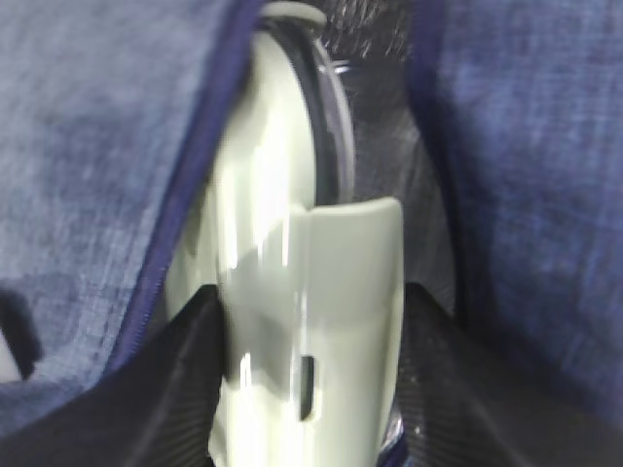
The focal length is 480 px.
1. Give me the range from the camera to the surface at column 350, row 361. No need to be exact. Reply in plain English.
Along the camera's viewing axis, the surface at column 350, row 361 is 98 mm out.
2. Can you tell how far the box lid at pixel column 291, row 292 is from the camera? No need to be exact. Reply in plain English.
Relative to the camera, the box lid at pixel column 291, row 292 sits at a depth of 90 mm.
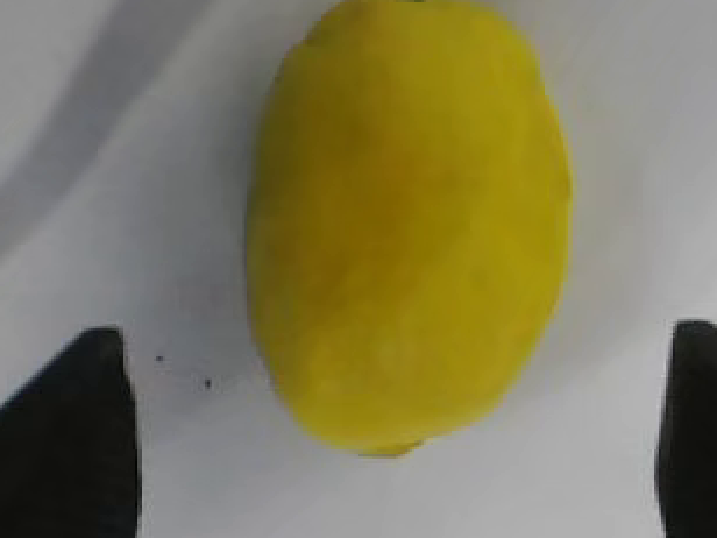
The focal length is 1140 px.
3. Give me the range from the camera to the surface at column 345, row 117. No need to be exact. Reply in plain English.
Along the camera's viewing axis, the surface at column 345, row 117 is 165 mm out.
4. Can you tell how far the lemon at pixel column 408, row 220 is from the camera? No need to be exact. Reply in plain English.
Relative to the camera, the lemon at pixel column 408, row 220 sits at a depth of 162 mm.
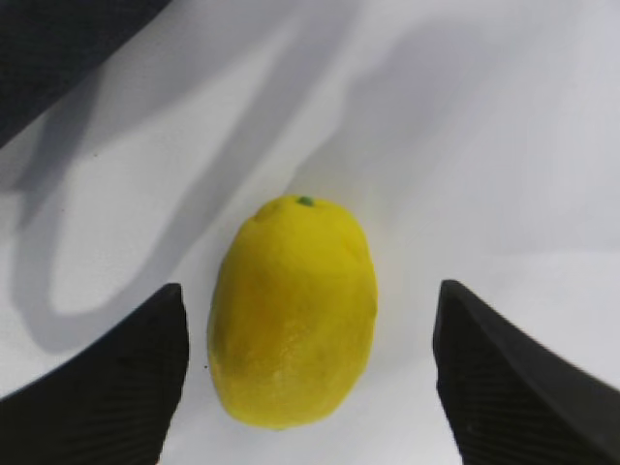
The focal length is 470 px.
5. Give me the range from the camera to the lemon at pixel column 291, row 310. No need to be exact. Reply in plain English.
Along the camera's viewing axis, the lemon at pixel column 291, row 310 is 129 mm out.
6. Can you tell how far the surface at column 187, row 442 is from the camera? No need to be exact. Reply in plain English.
Relative to the camera, the surface at column 187, row 442 sits at a depth of 192 mm.
